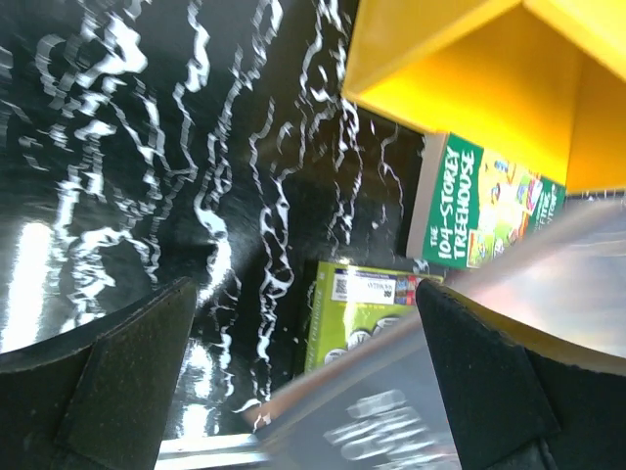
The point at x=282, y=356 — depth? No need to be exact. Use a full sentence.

The z-distance from the camera to the point at x=282, y=356 is 335 mm.

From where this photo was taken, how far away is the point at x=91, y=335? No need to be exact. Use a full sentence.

The distance between the camera and the point at x=91, y=335 comes out to 88 mm.

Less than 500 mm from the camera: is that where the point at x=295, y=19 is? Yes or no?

yes

